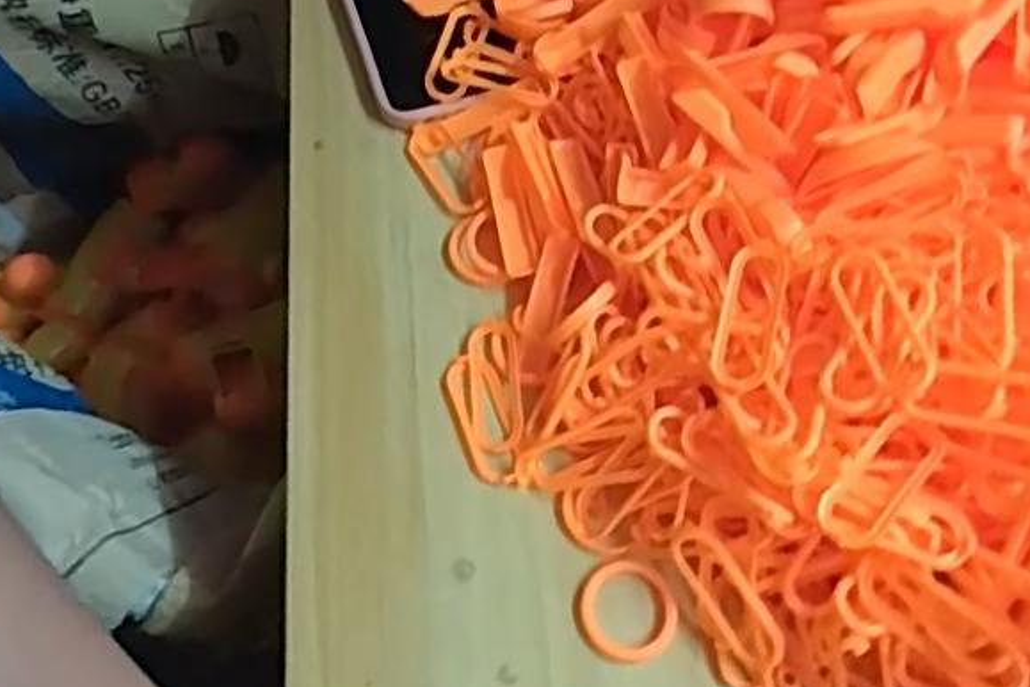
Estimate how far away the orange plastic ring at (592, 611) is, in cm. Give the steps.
Edges: (626, 557), (626, 666)
Actual span ~ 4.0 cm
Span in pixels = 666 - 557 = 109 px
Focal length ~ 1020 px
Depth = focal length * actual span / span in pixels = 1020 * 4.0 / 109 = 37.4 cm
